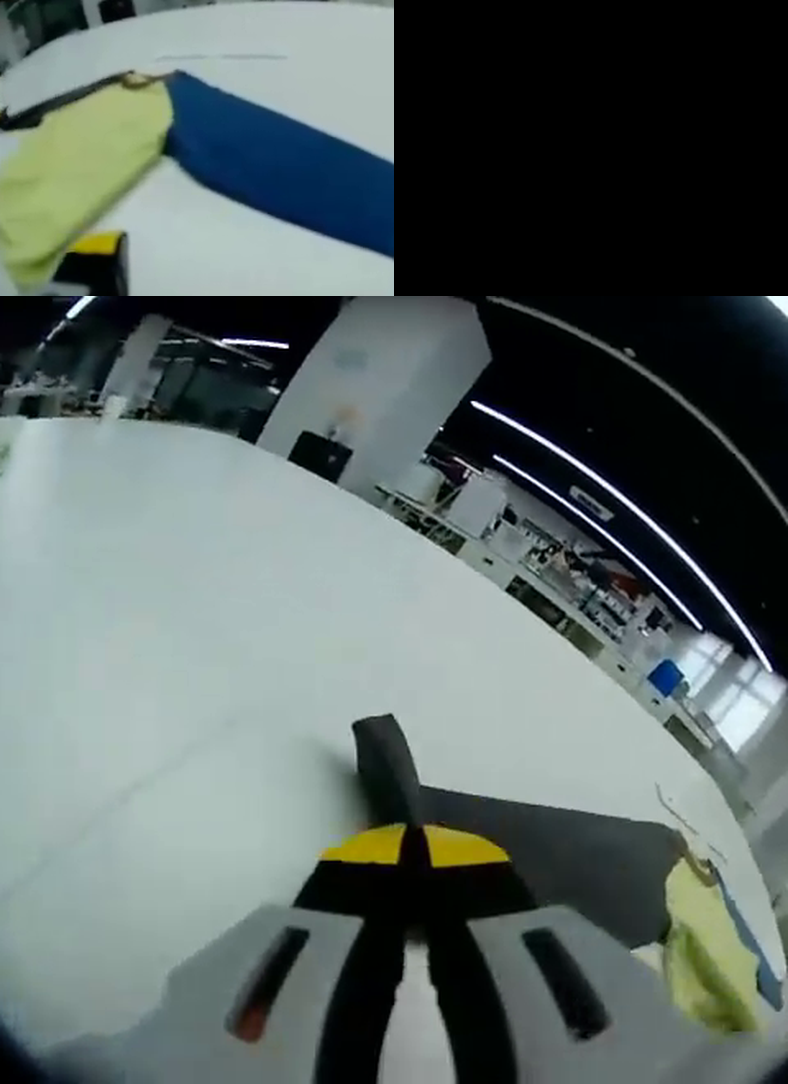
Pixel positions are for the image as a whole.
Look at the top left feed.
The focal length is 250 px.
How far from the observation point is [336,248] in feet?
0.504

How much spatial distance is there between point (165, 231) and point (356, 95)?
0.930 feet

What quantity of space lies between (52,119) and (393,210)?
1.698 feet

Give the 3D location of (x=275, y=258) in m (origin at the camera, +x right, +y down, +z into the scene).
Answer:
(0.053, 0.082, 0.165)

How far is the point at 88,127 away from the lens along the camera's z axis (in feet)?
1.222

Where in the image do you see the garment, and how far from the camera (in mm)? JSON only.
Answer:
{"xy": [225, 159], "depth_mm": 249}

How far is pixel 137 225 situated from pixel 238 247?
0.308 ft

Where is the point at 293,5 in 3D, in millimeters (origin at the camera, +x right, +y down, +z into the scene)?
(329, -517, 756)

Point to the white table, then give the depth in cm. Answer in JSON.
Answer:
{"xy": [345, 69], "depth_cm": 33.6}

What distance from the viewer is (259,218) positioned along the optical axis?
0.195 m

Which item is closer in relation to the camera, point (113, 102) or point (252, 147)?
point (252, 147)

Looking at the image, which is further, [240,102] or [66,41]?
[66,41]

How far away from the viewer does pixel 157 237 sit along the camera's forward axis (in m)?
0.206

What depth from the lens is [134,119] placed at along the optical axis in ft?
1.163

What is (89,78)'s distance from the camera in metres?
0.573

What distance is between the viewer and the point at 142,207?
236 millimetres

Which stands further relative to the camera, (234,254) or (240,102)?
(240,102)

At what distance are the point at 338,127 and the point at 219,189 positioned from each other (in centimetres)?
14.9

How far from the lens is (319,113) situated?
0.890 ft

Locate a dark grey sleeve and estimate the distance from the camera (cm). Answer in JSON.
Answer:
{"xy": [57, 102], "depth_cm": 50.0}
